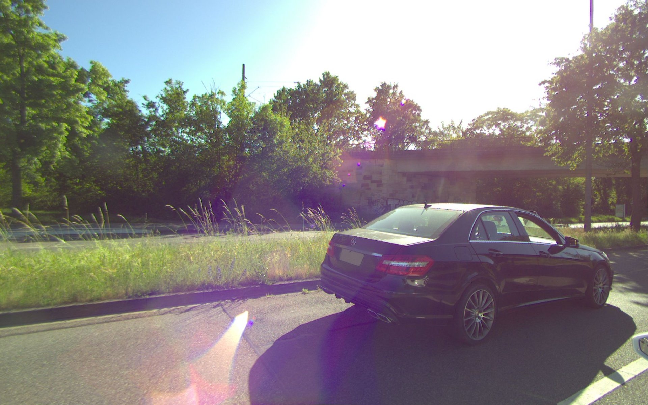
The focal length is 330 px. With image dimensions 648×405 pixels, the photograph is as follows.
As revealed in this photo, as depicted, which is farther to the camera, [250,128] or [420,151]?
[420,151]

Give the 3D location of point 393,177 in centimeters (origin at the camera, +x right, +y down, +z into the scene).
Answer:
(614, -240, 3050)

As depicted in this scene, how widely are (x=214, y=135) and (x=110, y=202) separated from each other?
10397mm

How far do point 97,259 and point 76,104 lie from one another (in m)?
17.9

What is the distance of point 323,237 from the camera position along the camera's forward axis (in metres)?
3.23

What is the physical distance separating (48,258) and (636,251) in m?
15.9

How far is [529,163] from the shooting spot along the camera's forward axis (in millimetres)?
27460

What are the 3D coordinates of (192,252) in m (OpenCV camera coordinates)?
(-2.49, 0.85, 6.18)

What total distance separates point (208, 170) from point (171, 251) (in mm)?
17693

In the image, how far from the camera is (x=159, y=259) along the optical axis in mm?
5614

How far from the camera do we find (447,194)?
34246 millimetres

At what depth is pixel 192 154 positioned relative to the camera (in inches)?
898

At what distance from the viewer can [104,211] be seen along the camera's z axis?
25382 mm

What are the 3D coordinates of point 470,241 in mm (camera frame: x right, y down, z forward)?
(1638, 397, 3777)

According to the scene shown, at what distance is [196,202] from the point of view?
25.3m

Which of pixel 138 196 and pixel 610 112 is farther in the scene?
pixel 138 196

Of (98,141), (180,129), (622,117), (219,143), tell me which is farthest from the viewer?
(180,129)

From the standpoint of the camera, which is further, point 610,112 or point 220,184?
point 220,184

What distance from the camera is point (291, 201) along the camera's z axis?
25779 millimetres

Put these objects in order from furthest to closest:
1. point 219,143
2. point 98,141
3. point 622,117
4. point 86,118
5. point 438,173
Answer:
1. point 438,173
2. point 219,143
3. point 98,141
4. point 86,118
5. point 622,117

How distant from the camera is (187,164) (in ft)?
80.9

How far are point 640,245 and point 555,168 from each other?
18161 mm

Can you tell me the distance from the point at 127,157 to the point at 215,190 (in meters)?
9.48
